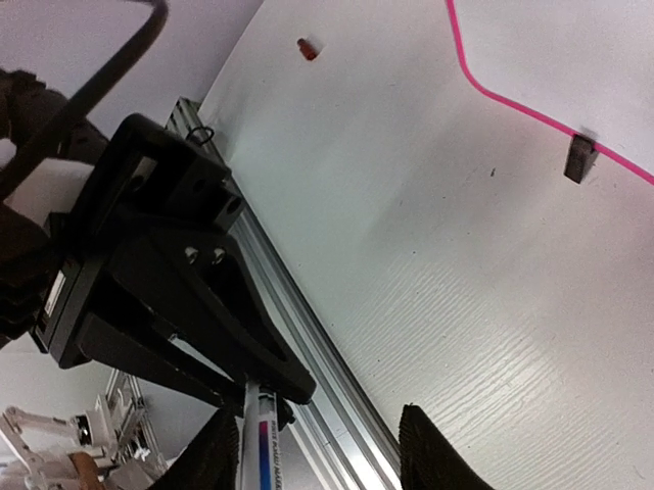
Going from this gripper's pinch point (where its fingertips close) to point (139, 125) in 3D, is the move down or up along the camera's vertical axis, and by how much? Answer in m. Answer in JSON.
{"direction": "up", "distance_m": 0.090}

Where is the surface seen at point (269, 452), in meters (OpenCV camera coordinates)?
(-0.013, 0.055, 0.082)

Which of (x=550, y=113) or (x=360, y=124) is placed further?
(x=360, y=124)

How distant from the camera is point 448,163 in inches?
10.16

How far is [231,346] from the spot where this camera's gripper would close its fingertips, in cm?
3.7

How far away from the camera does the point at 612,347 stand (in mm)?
162

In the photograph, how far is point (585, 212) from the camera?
0.604 feet

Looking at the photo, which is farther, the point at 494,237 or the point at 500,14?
the point at 494,237

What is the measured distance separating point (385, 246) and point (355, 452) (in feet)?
0.612

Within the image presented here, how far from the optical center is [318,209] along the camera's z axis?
349 millimetres

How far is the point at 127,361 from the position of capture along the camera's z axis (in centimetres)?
10.7

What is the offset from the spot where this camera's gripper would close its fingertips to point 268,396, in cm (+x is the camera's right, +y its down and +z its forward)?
(-1.8, -0.4, 1.0)

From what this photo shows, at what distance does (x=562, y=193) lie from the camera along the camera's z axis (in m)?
0.196

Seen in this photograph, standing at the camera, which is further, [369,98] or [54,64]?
[54,64]

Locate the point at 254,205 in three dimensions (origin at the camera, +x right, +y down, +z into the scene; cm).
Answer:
(-7.8, -4.9, 42.3)

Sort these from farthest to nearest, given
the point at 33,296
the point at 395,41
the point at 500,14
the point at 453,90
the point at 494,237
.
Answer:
the point at 395,41 > the point at 453,90 > the point at 494,237 > the point at 500,14 > the point at 33,296

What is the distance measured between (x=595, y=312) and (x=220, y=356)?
0.219 metres

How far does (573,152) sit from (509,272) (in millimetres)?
92

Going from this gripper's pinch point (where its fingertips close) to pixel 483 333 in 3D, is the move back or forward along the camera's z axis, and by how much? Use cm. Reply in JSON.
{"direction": "forward", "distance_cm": 13.2}

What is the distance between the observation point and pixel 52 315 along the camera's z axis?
10.3 cm

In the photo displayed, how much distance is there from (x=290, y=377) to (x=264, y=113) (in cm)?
39.1

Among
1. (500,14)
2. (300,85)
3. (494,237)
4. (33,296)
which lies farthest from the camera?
(300,85)

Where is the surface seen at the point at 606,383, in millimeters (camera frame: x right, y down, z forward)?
(184, 88, 161)

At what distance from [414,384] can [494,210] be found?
0.147 m

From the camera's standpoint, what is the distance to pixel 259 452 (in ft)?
0.266

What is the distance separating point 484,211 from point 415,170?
7.0 cm

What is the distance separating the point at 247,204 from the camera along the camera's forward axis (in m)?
0.433
